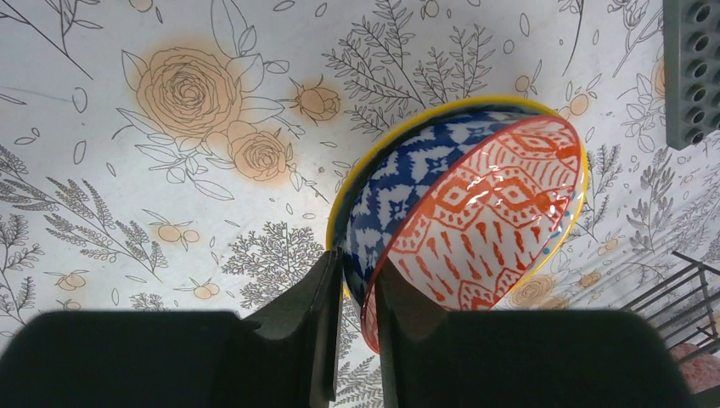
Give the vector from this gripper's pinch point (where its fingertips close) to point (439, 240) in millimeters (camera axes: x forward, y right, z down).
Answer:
(14, 37, -4)

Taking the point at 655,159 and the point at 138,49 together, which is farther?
the point at 655,159

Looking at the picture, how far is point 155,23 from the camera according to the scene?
0.142 metres

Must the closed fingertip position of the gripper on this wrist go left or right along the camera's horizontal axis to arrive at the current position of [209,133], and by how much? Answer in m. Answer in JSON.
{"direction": "left", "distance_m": 0.069}

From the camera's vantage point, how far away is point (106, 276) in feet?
0.662

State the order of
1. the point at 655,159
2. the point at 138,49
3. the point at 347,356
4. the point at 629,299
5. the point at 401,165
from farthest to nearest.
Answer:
the point at 629,299, the point at 347,356, the point at 655,159, the point at 138,49, the point at 401,165

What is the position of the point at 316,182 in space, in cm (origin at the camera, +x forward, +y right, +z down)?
(19.7, -2.5, -1.4)

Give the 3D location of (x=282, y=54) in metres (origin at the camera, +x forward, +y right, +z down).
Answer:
(0.158, -0.035, -0.066)

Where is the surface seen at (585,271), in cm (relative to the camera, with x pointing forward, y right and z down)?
(29.8, 18.4, 5.2)

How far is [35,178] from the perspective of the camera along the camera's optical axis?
0.541ft

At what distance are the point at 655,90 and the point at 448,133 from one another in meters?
0.181

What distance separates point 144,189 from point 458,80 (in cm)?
16.5

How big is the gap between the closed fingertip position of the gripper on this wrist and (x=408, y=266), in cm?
2.7

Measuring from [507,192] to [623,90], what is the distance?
0.114 m

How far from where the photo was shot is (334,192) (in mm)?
203

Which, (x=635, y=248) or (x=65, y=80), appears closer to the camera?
(x=65, y=80)

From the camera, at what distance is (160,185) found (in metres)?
0.179

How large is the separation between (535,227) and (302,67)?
5.02 inches

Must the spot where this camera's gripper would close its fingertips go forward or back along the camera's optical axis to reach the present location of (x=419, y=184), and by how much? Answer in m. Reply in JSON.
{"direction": "back", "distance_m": 0.042}

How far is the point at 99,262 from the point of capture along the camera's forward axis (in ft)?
0.641

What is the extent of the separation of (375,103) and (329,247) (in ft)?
0.253

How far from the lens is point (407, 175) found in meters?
0.111

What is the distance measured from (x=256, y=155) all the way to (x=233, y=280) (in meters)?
0.086

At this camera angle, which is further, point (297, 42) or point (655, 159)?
point (655, 159)

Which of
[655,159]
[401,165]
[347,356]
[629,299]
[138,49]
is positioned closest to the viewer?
[401,165]

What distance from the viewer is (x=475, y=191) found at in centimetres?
15.9

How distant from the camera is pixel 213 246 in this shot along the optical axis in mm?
206
